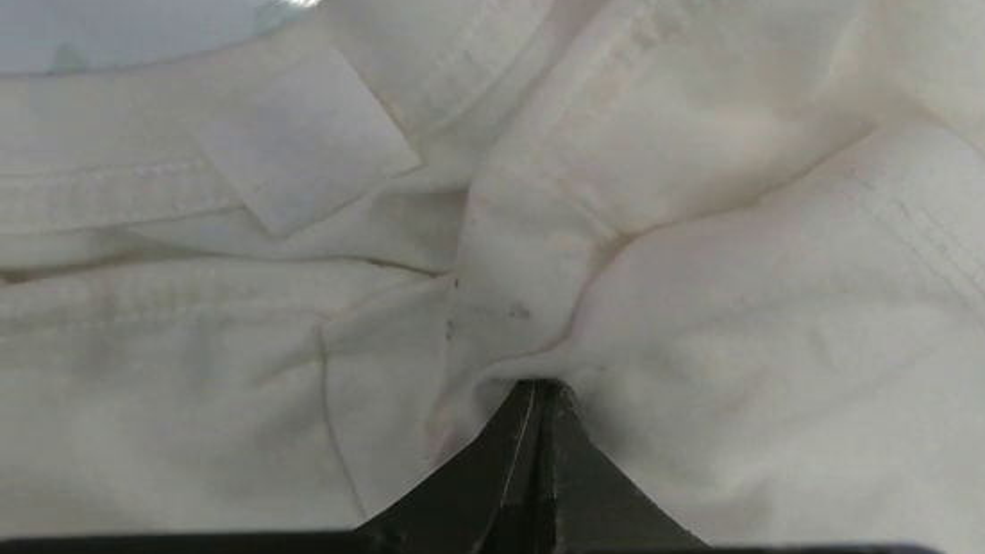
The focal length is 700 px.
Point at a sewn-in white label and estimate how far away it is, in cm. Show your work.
Position in the image: (306, 159)
Endpoints: (238, 193), (375, 100)
Size in the image = √((375 − 238)² + (193 − 100)²) = 166 px
Real size ≈ 3.2 cm
Distance = focal length × real size / size in the image = 700 × 3.2 / 166 = 13.5 cm
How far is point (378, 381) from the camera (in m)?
0.150
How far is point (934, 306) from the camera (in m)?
0.165
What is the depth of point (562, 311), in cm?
15.2
